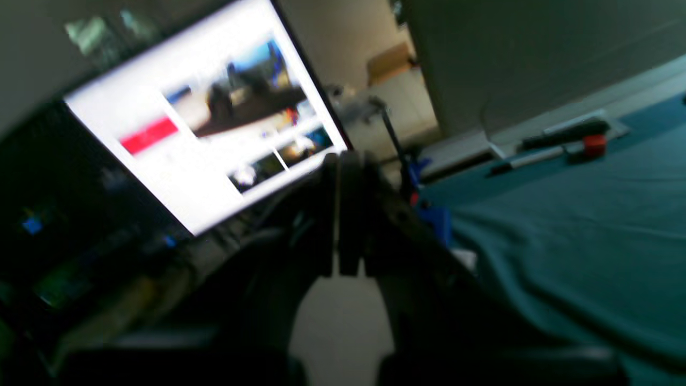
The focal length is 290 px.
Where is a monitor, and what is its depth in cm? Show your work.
Location: (208, 114)
Edge pixels: (126, 168), (306, 67)
Apparent size = sqrt((306 - 126)**2 + (168 - 67)**2) = 206 px
True size ~ 40.3 cm
Distance = focal length * true size / apparent size = 290 * 40.3 / 206 = 56.7 cm
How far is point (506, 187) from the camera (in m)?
0.608
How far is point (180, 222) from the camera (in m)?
0.649
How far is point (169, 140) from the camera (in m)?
0.560
